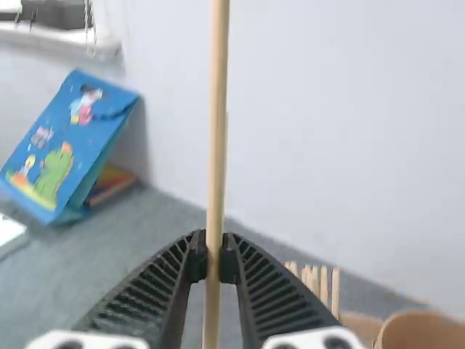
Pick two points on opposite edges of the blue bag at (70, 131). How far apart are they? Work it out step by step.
Physical span ≈ 25.2 cm
Opposite edges: (33, 215), (94, 77)
Span in pixels = √((94 - 33)² + (215 - 77)²) = 151 px
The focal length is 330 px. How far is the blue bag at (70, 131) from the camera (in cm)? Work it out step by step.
Distance from the camera = focal length × physical span / span in pixels = 330 × 25.2 / 151 = 55.1 cm
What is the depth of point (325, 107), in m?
0.440
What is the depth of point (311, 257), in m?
0.498
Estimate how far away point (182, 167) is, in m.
0.599
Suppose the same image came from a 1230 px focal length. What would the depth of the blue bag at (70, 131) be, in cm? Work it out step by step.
Distance from the camera = focal length × physical span / span in pixels = 1230 × 25.2 / 151 = 205.3 cm
